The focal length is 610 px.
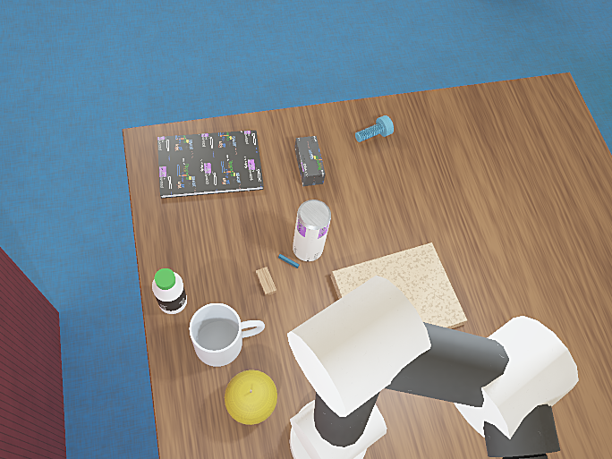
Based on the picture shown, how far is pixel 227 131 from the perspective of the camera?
3.797 ft

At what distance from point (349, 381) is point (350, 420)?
175 millimetres

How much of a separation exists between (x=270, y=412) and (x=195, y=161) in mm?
472

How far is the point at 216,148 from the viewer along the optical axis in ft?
3.73

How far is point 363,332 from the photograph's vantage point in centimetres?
51.4

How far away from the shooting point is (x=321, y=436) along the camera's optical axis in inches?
29.98

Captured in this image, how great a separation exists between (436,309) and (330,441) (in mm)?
345

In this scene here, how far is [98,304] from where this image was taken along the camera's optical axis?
1934mm

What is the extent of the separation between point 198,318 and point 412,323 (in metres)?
0.49

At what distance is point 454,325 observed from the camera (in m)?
1.01

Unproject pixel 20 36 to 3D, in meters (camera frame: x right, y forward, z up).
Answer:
(-1.087, 2.367, 0.736)

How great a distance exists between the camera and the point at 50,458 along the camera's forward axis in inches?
62.68

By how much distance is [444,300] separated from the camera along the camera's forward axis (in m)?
1.02

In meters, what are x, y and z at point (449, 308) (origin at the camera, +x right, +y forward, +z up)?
(0.240, 1.018, -0.131)

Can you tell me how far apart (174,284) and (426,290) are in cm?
41.2

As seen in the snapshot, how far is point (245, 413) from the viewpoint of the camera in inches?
34.92

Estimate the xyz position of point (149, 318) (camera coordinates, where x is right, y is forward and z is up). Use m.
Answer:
(-0.251, 1.000, -0.144)

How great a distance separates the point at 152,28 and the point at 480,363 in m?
2.23
